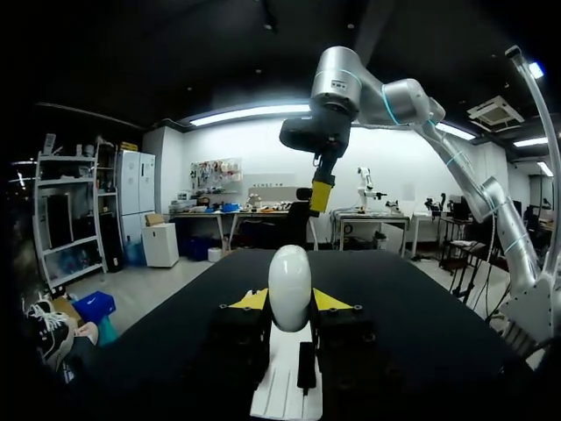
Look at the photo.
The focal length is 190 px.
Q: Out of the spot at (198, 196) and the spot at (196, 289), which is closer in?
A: spot at (196, 289)
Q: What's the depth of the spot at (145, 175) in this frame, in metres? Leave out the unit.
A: 2.46
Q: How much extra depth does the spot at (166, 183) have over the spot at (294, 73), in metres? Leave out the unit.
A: 0.54
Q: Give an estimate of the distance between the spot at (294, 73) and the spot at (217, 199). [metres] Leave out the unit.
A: 2.71
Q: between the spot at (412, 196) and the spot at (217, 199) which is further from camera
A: spot at (217, 199)
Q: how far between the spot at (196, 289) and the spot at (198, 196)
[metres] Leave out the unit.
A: 3.43
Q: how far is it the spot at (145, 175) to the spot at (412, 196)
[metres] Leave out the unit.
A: 4.59
